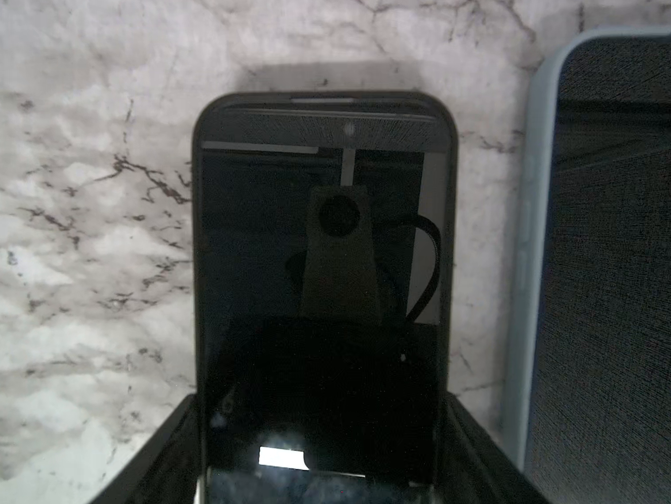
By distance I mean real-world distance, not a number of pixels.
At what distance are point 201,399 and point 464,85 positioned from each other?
0.121 m

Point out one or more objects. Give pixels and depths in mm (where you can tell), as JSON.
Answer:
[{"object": "black phone", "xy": [322, 244]}, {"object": "light-blue case", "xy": [529, 217], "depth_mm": 90}, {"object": "phone case", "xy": [449, 138]}]

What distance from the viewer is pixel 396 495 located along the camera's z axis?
9.0 centimetres

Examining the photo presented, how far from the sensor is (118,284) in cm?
9.7

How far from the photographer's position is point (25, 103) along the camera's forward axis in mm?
91

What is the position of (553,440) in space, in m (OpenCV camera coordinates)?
(0.064, 0.052, 0.093)

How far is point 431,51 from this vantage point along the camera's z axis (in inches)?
3.61

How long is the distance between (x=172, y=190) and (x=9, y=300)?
6.8 centimetres

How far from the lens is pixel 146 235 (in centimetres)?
9.6

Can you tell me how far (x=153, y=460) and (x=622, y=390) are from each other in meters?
0.127

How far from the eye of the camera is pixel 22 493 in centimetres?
10.2

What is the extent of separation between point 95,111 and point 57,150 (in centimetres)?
1.8

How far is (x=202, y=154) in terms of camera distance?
0.270ft

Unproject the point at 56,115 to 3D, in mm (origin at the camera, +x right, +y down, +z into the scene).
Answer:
(-92, -42, 92)

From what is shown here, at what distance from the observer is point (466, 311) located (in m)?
0.099
